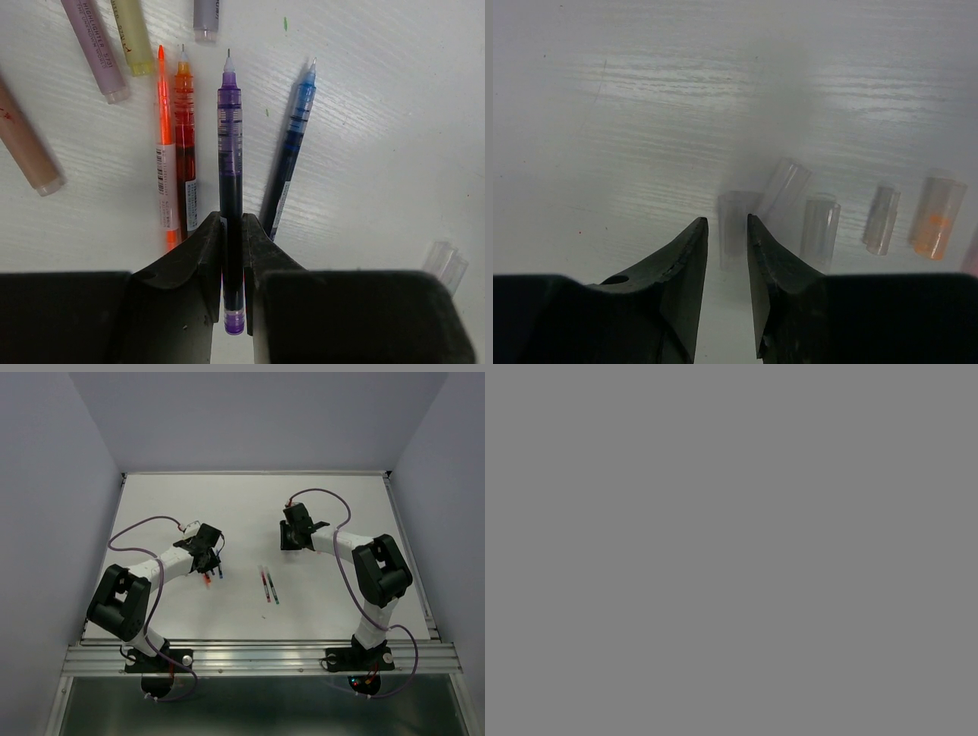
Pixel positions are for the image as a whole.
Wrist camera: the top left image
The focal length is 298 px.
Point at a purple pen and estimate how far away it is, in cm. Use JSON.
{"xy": [229, 136], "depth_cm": 11.0}
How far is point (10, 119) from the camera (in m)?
0.129
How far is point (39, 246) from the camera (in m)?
0.160
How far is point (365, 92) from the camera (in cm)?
16.4
